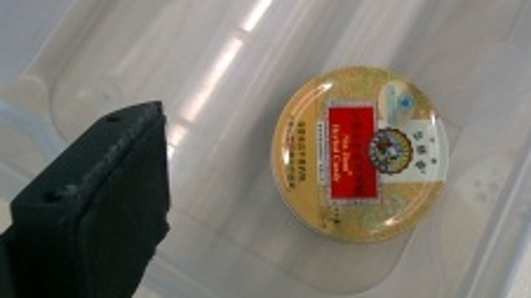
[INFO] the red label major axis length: 3.6 cm
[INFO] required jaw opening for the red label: 1.5 cm
